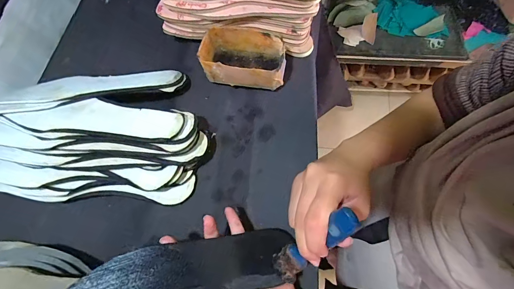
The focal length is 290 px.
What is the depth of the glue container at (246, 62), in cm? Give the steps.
Edges: (198, 58), (285, 58)
True size ≈ 13.9 cm
Apparent size = 285 - 198 = 87 px
Distance from the camera = focal length · true size / apparent size = 290 · 13.9 / 87 = 46.3 cm
